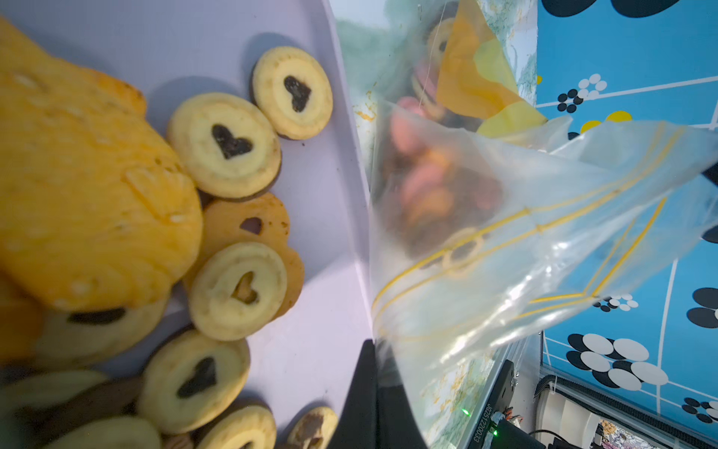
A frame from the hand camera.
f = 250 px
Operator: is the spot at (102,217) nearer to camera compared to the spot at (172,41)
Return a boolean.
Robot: True
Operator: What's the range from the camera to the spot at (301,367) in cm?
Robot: 12.0
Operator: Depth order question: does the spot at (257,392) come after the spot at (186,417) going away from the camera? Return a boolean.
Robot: True
